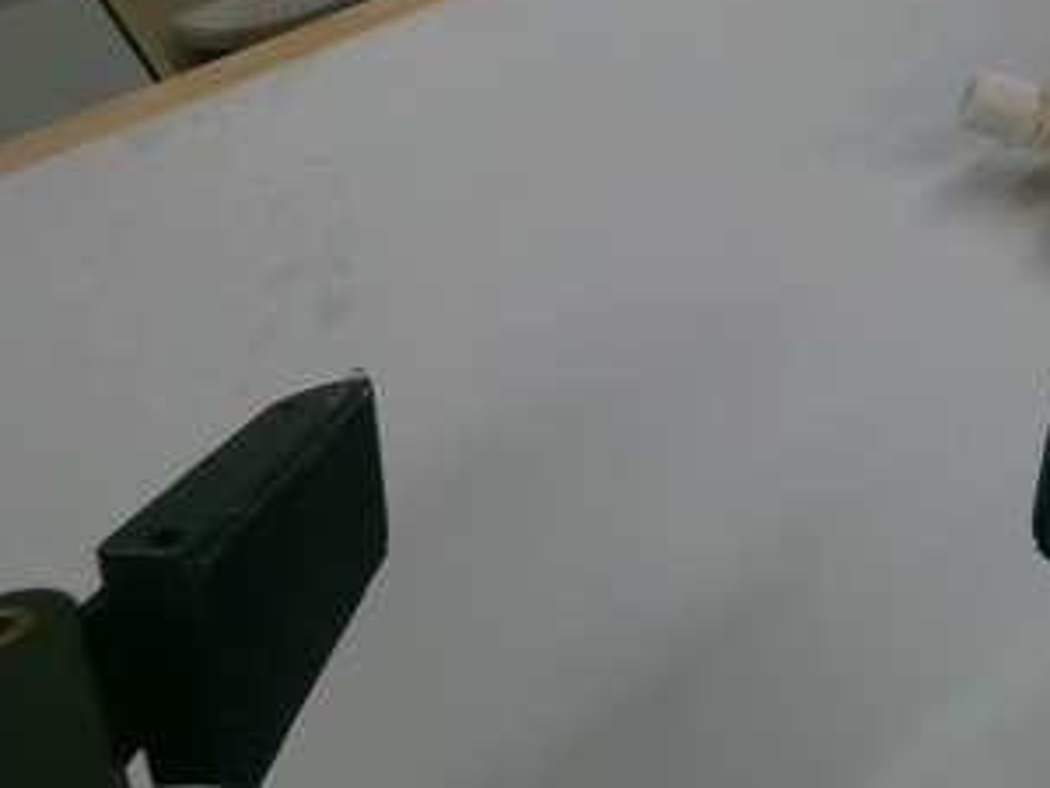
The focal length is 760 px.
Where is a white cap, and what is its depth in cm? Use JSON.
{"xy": [999, 113], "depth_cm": 22.2}
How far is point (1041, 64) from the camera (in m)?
0.270
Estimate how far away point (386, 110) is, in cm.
31.5
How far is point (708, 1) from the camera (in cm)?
33.6
